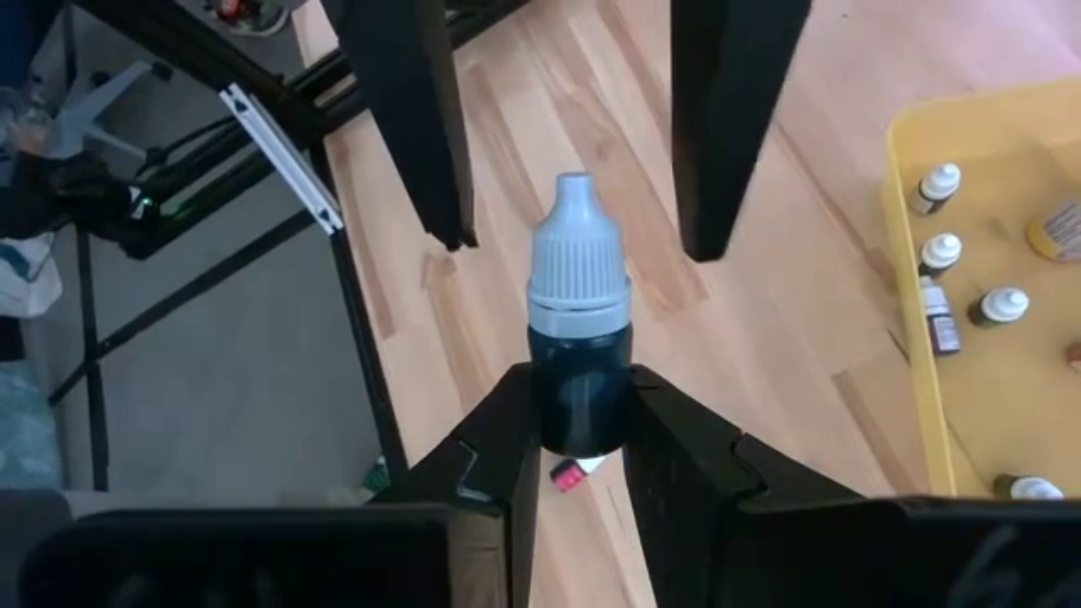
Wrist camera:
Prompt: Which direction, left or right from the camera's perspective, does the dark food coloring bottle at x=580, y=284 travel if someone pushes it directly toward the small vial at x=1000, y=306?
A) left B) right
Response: B) right

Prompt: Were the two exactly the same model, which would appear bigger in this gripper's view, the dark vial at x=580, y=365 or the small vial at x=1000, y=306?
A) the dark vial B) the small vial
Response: A) the dark vial

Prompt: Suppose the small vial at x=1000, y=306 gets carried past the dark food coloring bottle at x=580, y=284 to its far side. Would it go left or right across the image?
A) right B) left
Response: B) left

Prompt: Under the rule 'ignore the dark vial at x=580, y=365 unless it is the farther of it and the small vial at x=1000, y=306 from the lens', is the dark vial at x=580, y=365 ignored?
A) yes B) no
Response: A) yes

